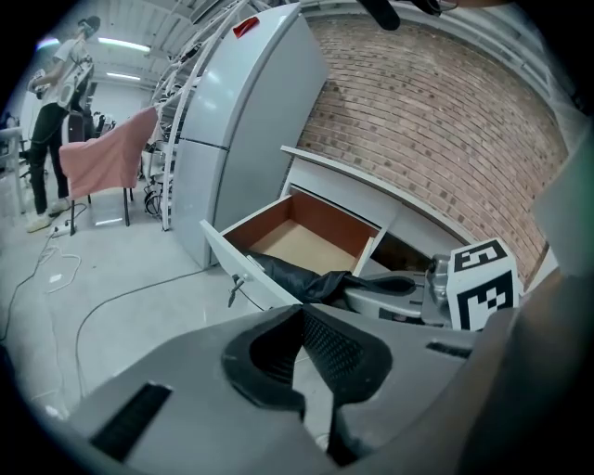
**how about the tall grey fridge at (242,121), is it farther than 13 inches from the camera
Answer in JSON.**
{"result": true}

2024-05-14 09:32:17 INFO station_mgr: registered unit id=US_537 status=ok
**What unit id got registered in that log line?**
The registered unit id is US_537.

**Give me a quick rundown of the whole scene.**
A gripper's dark jaws are in the foreground, facing a white cabinet with an open drawer and something black draped at its edge. A tall pale fridge stands beside it, with a brick wall behind. On the left, a person stands near a chair with a pink cloth over it, and cables run across the pale floor.

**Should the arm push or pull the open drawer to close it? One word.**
Push

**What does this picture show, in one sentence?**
It's a fisheye wrist-camera view of a gripper in front of an open cabinet drawer, in a workspace with a fridge and a brick wall.

